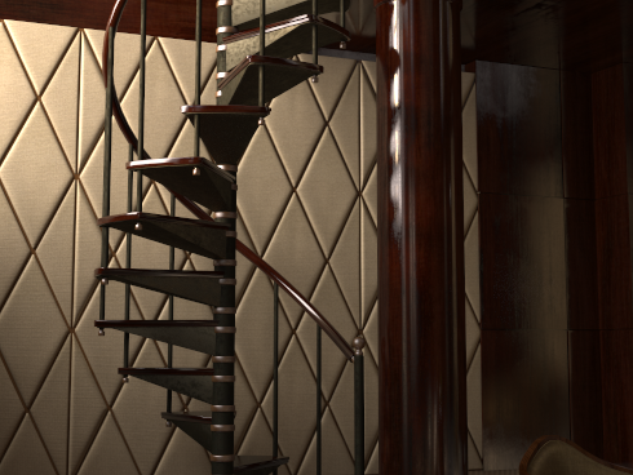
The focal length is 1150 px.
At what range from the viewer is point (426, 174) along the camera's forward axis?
3947mm

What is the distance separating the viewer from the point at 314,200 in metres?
4.79

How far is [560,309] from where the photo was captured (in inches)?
206

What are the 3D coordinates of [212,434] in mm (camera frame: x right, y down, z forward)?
(-355, 673, 3963)

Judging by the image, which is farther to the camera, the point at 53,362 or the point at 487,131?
the point at 487,131

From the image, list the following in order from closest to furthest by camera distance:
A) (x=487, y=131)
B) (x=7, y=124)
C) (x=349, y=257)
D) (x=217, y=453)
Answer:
1. (x=217, y=453)
2. (x=7, y=124)
3. (x=349, y=257)
4. (x=487, y=131)

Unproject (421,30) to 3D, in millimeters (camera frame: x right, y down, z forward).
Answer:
(370, -729, 3995)

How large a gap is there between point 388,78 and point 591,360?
1.95m

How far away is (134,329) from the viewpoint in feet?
13.1

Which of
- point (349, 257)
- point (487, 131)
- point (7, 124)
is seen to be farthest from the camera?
point (487, 131)

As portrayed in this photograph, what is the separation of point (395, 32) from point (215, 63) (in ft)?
3.15

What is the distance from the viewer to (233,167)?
4.04 meters

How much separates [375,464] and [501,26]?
1.88 metres

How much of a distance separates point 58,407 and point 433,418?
4.66 ft

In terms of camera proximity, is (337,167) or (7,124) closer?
(7,124)

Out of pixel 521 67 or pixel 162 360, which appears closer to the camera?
pixel 162 360

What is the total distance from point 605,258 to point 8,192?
106 inches

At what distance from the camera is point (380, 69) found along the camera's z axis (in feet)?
13.4

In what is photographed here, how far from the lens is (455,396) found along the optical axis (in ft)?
12.8

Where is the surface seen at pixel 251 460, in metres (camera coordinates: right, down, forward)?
(-0.24, 0.81, 4.22)

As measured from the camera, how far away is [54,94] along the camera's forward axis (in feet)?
14.4

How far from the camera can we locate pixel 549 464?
4576 mm

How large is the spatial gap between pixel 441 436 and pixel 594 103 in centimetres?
220
